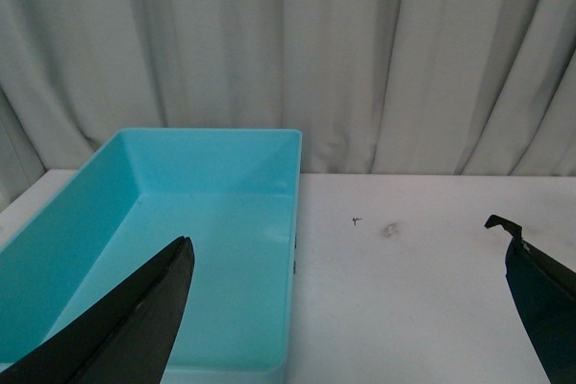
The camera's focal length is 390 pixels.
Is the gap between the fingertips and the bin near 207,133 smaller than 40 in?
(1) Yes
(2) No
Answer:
1
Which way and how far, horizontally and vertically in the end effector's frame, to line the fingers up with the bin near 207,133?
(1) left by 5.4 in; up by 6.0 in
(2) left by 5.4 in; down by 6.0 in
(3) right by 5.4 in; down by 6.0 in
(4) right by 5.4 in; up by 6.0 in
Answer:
2
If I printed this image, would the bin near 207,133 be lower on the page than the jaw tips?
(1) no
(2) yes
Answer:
1
